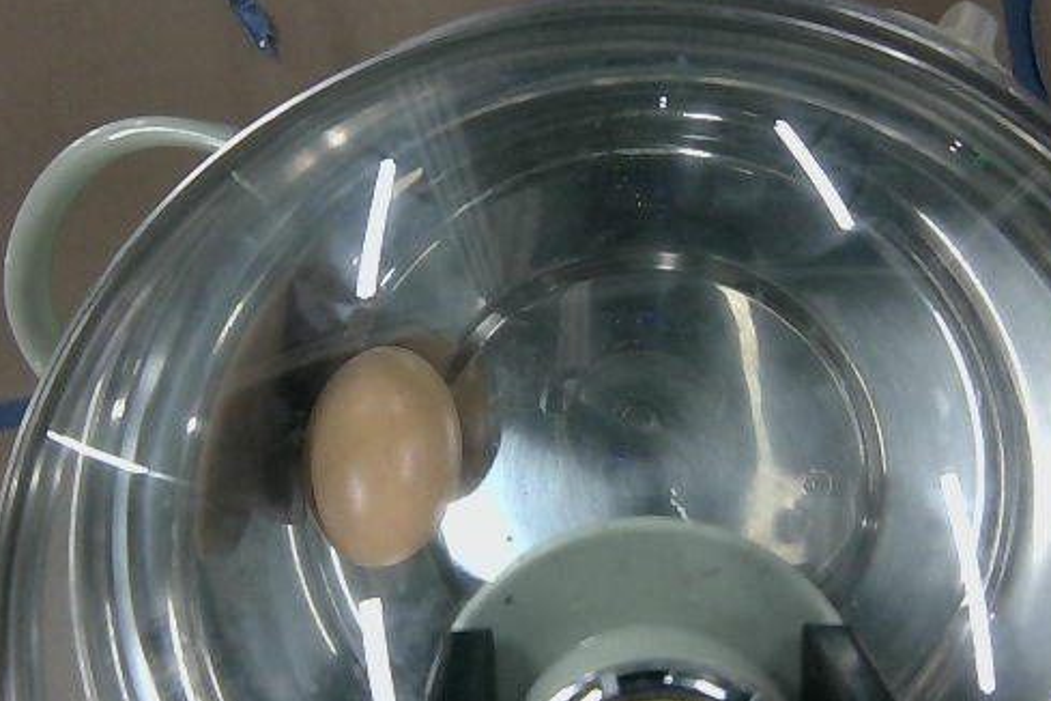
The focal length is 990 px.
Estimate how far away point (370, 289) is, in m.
0.256
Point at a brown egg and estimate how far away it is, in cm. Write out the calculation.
Location: (383, 424)
Edges: (384, 347), (384, 564)
Span in pixels = 564 - 347 = 217 px
True span: about 5.9 cm
Distance = focal length * true span / span in pixels = 990 * 5.9 / 217 = 26.9 cm
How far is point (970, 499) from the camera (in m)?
0.267
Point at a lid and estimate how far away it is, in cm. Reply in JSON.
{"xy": [742, 259], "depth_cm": 27.6}
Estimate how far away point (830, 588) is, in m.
0.286
